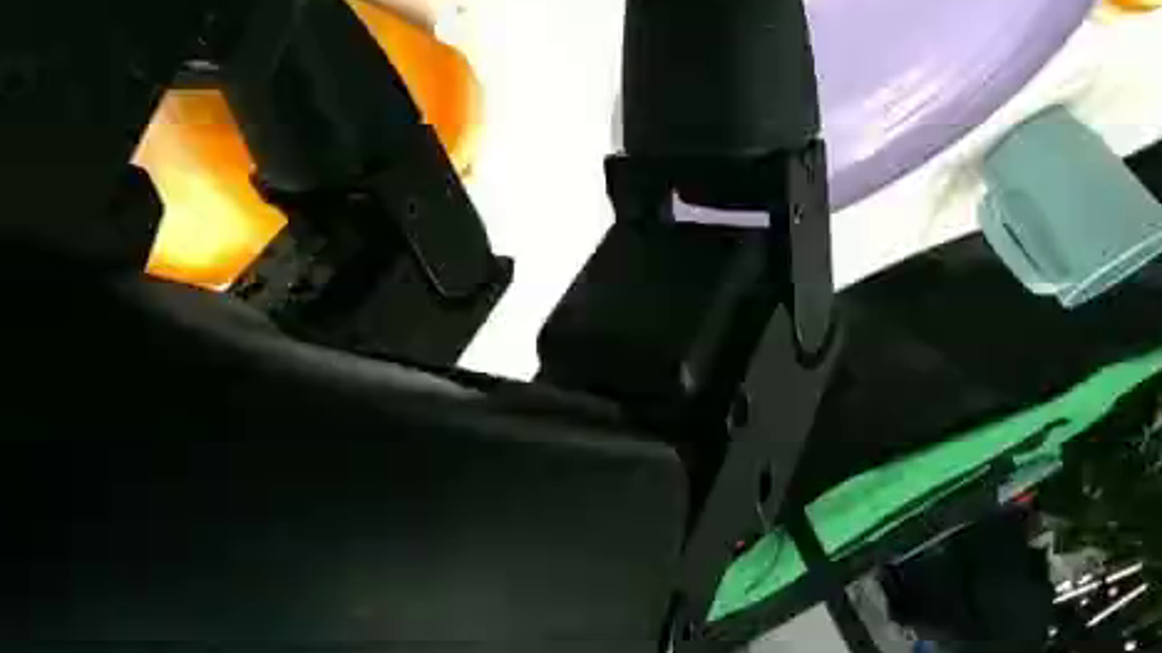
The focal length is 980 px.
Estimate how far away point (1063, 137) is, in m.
0.548
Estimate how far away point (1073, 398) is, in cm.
109.1
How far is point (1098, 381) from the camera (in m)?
1.070
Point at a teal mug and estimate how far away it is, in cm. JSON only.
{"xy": [1071, 222], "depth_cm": 52.8}
